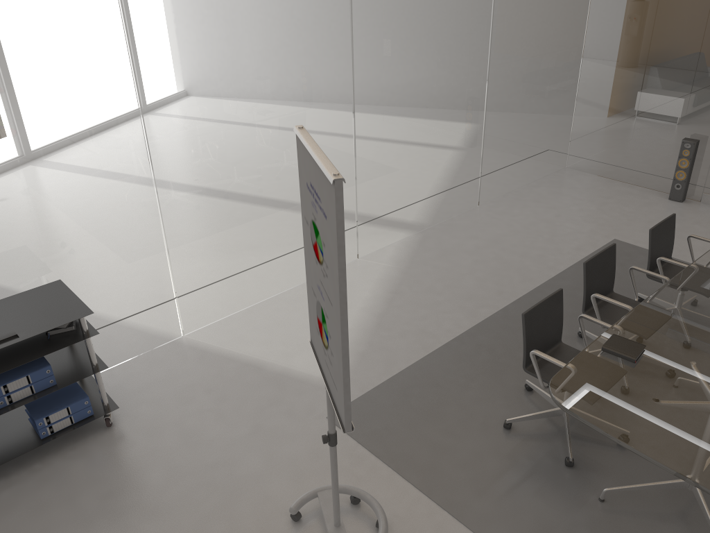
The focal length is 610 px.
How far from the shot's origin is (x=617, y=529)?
321cm

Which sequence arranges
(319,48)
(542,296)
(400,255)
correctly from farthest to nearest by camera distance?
(400,255) → (542,296) → (319,48)

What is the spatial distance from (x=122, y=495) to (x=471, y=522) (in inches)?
77.1

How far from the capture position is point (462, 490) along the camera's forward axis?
3.46 meters

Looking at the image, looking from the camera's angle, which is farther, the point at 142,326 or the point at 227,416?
the point at 142,326

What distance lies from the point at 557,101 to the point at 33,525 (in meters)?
6.81

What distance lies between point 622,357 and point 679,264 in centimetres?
149

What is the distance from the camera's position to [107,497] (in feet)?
11.4

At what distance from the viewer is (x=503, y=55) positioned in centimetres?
645

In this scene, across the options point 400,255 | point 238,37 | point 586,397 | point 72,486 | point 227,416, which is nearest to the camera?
point 586,397

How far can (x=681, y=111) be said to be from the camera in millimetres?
6842

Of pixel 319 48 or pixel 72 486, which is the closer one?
pixel 72 486

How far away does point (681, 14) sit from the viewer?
21.4 ft

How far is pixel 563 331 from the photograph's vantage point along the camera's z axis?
4.81m

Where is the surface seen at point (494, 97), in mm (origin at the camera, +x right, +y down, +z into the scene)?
(1488, -1807, 6580)

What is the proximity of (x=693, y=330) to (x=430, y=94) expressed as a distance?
3334mm

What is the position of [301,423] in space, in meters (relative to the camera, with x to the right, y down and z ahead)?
(-0.34, 1.02, 3.98)

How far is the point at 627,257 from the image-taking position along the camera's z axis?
5.87 metres

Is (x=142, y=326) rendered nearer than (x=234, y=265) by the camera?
Yes

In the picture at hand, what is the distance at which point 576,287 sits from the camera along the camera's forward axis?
5392mm

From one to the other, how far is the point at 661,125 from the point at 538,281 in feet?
9.82

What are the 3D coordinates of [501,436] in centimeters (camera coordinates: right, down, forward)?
(91, 105, 382)

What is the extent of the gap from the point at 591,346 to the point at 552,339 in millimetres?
456
